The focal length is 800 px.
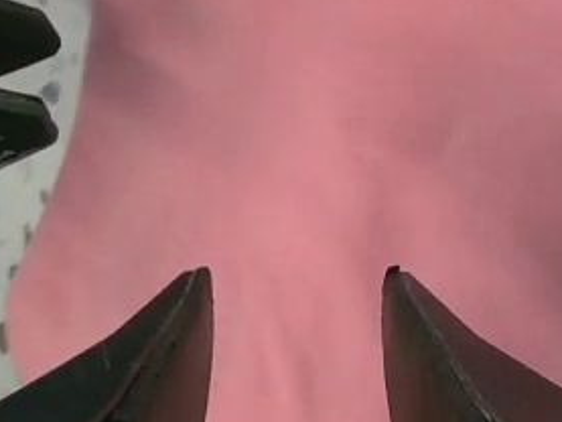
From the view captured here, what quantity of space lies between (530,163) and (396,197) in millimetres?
36

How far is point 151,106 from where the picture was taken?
0.821 feet

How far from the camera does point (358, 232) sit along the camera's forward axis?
0.20 metres

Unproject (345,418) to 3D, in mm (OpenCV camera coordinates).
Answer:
(17, 54, 210)

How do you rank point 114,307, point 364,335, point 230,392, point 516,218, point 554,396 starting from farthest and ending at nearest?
point 114,307 → point 230,392 → point 364,335 → point 516,218 → point 554,396

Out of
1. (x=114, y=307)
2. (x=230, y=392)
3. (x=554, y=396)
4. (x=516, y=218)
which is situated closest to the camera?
(x=554, y=396)

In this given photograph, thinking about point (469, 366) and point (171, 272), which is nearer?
point (469, 366)

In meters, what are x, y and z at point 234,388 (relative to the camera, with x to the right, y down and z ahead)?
(-0.014, 0.052, 0.236)

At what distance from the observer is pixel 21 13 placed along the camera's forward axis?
210 millimetres

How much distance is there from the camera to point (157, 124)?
250 mm

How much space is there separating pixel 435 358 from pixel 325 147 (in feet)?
0.37

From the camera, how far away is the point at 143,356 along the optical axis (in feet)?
0.33

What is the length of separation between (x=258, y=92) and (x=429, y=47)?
0.06 metres

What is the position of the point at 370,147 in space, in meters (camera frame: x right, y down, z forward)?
(0.022, -0.016, 0.199)

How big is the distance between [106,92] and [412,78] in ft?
0.37

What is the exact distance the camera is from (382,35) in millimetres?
193

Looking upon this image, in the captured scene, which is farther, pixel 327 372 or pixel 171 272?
pixel 171 272

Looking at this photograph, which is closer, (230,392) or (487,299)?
(487,299)

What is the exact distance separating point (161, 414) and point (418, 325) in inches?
1.52

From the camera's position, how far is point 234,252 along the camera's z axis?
9.23 inches

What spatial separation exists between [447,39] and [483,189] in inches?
1.40

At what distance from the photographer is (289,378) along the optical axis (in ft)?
0.73

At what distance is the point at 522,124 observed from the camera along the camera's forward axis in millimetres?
173
